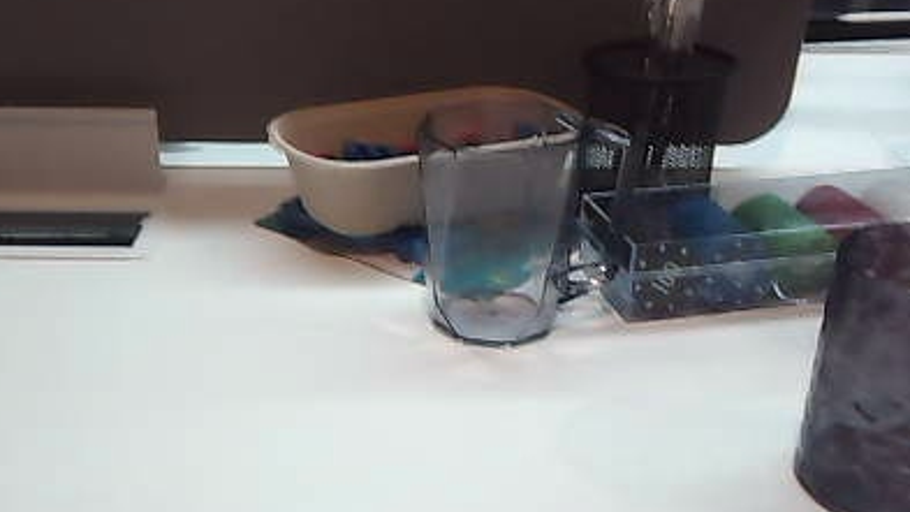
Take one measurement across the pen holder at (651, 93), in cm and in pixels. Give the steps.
Physical size ~ 7.6 cm
Edges: (589, 113), (718, 113)
Apparent size = 718 - 589 = 129 px
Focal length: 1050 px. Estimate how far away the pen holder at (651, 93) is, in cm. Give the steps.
Depth = focal length * physical size / apparent size = 1050 * 7.6 / 129 = 61.9 cm
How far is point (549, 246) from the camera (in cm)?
49.1
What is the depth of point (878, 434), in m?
0.383
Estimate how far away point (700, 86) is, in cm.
61.1
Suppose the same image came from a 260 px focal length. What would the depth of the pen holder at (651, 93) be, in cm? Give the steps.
Depth = focal length * physical size / apparent size = 260 * 7.6 / 129 = 15.3 cm
